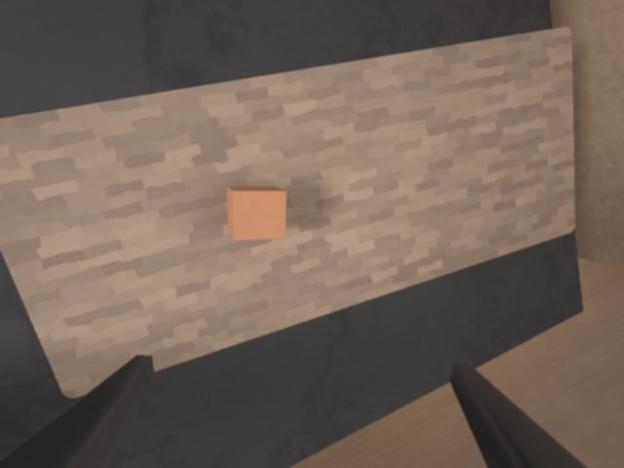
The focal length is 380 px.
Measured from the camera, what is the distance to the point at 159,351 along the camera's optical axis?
349 mm

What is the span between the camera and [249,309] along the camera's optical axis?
0.37 meters

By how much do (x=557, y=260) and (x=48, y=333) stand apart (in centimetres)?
55.5

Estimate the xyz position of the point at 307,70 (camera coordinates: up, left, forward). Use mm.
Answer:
(146, 4, 340)

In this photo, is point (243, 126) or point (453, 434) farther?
point (453, 434)

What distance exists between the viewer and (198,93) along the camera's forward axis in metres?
0.32

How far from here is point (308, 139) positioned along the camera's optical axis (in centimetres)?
35.2

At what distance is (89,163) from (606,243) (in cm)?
70.8

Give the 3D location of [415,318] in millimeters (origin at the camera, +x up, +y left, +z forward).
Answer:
(-95, -117, 429)

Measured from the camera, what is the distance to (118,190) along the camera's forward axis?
31.3 cm

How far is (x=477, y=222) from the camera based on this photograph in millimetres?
427

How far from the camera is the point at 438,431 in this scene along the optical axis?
4.939ft

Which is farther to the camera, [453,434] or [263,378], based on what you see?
[453,434]

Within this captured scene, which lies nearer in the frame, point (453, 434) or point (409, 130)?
point (409, 130)

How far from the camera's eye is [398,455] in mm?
1468

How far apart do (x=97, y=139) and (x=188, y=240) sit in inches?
4.23

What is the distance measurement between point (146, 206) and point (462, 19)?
0.35m
